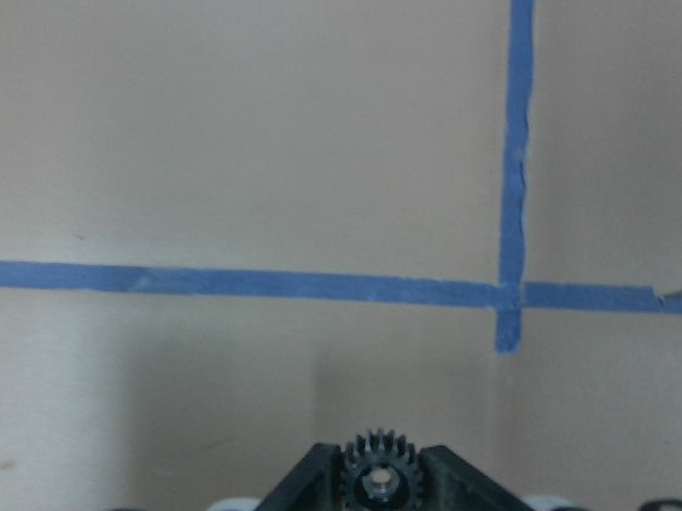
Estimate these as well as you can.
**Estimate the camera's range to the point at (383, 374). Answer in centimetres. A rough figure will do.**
21 cm or so.

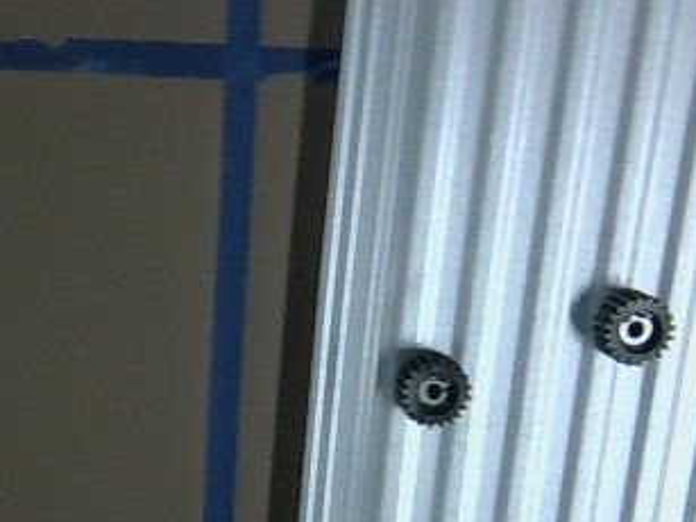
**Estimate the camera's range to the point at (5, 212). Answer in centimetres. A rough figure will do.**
31 cm or so.

